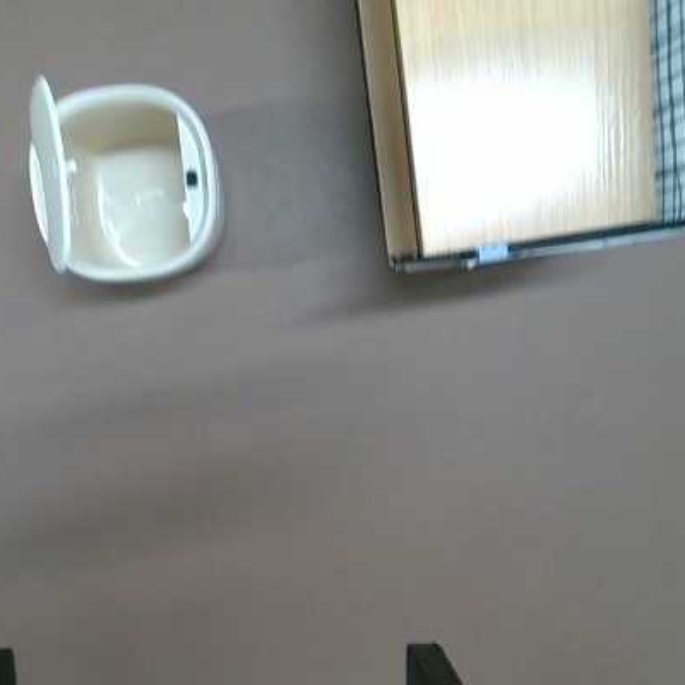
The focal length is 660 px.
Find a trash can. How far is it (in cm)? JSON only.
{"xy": [127, 184], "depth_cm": 58.8}
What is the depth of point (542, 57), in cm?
41.1
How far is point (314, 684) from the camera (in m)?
0.69
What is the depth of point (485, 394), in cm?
62.0
